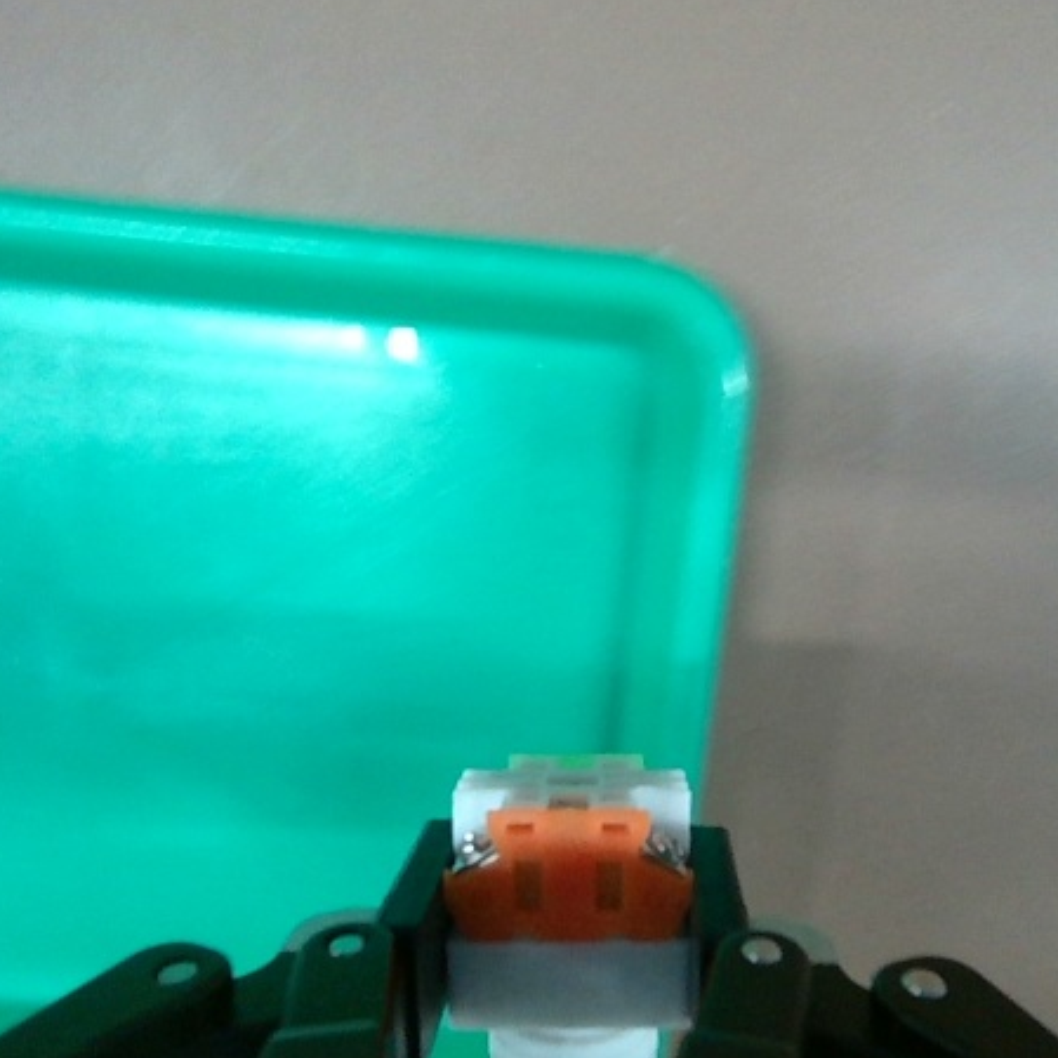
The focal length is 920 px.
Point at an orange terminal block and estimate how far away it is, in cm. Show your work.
Position in the image: (569, 873)
Edges: (448, 874), (689, 874)
Span in the image = 689 - 448 = 241 px
Physical span ≈ 3.5 cm
Depth = focal length * physical span / span in the image = 920 * 3.5 / 241 = 13.4 cm
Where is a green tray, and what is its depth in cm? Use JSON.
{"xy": [291, 521], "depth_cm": 24.4}
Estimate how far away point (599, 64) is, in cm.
22.1
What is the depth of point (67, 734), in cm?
25.6
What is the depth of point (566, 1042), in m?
0.135
